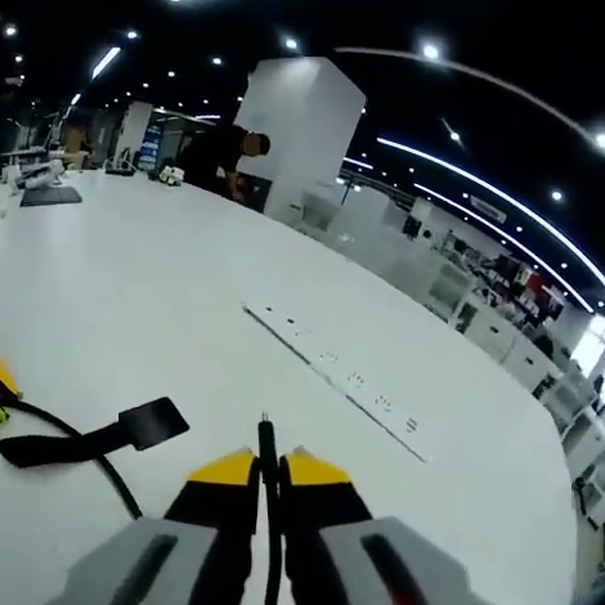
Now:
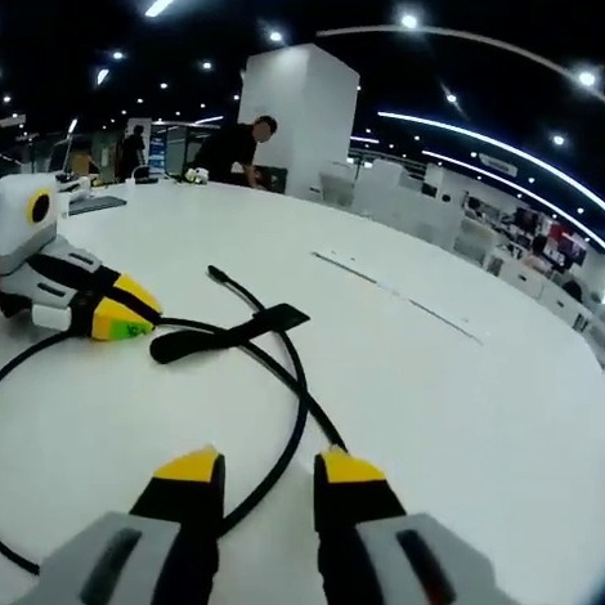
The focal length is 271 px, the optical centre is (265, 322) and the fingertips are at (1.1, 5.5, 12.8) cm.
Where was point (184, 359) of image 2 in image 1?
[32, 469]
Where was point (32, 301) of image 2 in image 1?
out of view
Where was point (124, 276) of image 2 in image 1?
out of view
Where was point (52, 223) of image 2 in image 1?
out of view
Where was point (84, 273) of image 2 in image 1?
out of view
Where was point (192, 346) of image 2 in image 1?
[39, 456]
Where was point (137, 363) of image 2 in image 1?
out of view
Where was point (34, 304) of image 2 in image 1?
out of view
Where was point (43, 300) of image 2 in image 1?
out of view
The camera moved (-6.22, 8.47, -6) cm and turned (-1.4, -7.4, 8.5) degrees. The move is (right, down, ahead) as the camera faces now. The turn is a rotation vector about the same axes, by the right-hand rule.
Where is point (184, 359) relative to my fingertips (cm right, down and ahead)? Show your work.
Match in image 1: (32, 469)
Lens distortion: too large to triangulate
Estimated depth ≈ 18.9 cm
Right of the camera ≈ -5.8 cm
Down from the camera ≈ 2.7 cm
Offset = (right, down, depth) − fingertips = (-5.8, 2.7, 18.9) − (1.1, 5.5, 12.8) = (-6.9, -2.8, 6.1) cm
Between the fingers? no
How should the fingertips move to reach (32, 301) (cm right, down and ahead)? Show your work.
Match in image 1: out of view, so can't triangulate
Estimated depth ≈ 14.3 cm
Right of the camera ≈ -16.9 cm
Down from the camera ≈ -1.5 cm
Offset = (right, down, depth) − fingertips = (-16.9, -1.5, 14.3) − (1.1, 5.5, 12.8) = (-18.0, -7.0, 1.5) cm
Between the fingers? no
